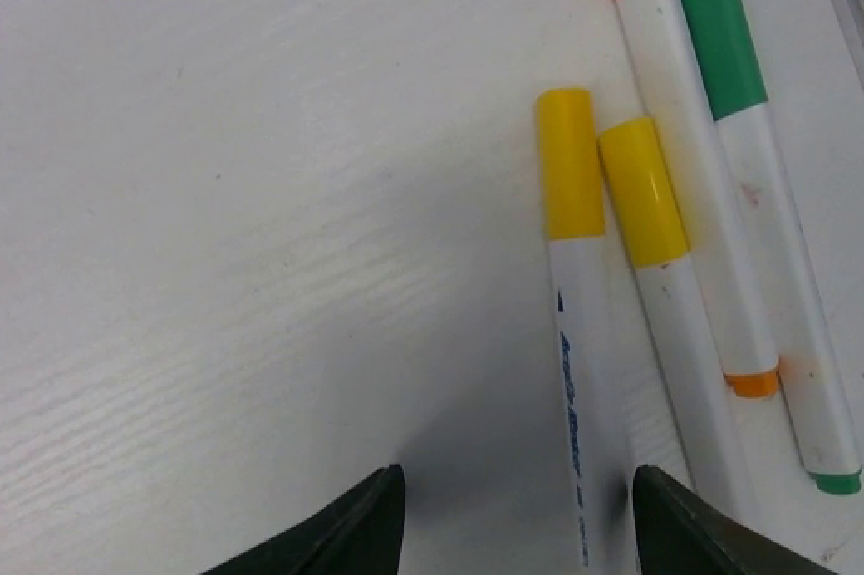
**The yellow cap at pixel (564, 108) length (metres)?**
about 0.031 m

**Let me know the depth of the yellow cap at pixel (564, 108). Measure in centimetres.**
about 13.6 cm

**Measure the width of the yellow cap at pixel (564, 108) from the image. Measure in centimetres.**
about 1.2 cm

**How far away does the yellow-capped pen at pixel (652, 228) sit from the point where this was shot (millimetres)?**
about 141 mm

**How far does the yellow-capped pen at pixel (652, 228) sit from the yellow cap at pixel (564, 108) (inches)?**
about 1.2 in

